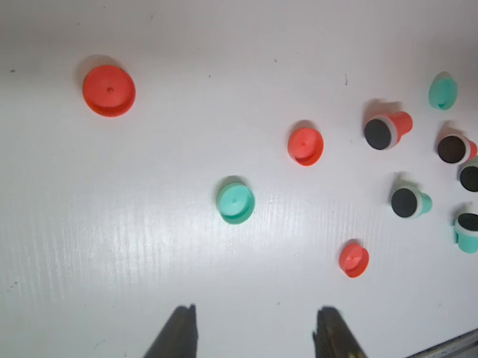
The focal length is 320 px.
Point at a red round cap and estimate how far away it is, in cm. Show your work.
Pixel: (107, 82)
Opposite edges: (109, 65), (109, 116)
Span in the image = 116 − 65 = 51 px
True span ≈ 2.7 cm
Depth = focal length × true span / span in the image = 320 × 2.7 / 51 = 16.9 cm
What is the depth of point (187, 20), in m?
0.188
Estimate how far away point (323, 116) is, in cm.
23.7
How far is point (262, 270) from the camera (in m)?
0.242
